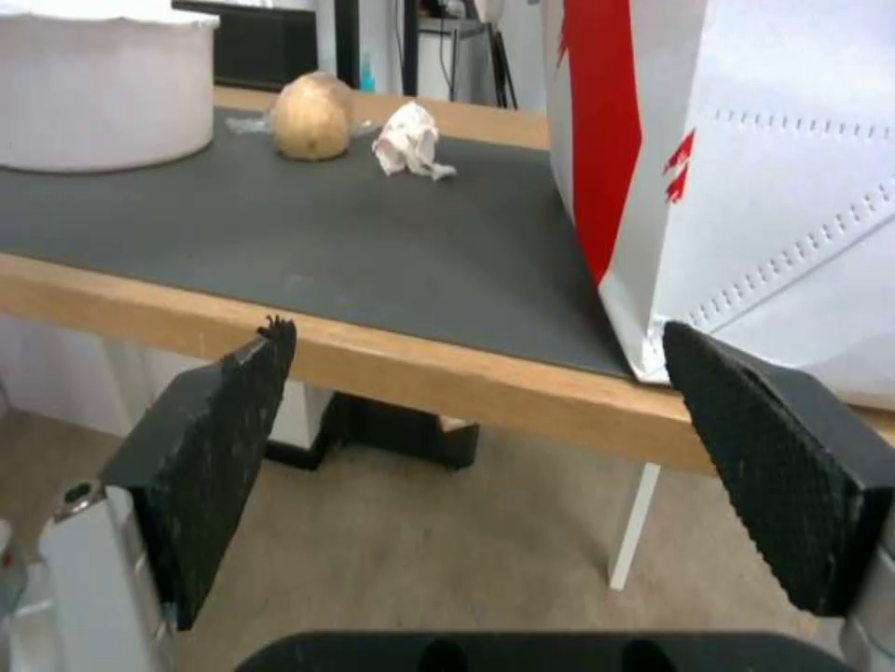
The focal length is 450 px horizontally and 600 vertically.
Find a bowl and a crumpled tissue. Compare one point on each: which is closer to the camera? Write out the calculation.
Bowl: at (103, 88), depth ≈ 37.1 cm
Crumpled tissue: at (407, 141), depth ≈ 45.8 cm
Depths: 37.1 < 45.8
Closer to the camera: bowl
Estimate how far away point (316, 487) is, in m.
1.213
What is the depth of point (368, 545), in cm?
111.2
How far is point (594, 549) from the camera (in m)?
1.156
